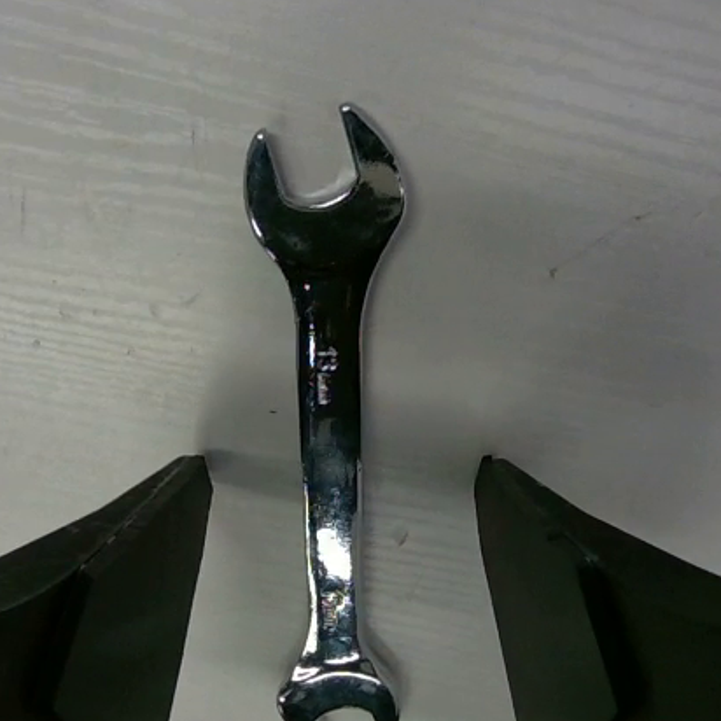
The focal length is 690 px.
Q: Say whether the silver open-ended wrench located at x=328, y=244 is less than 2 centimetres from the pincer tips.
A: nope
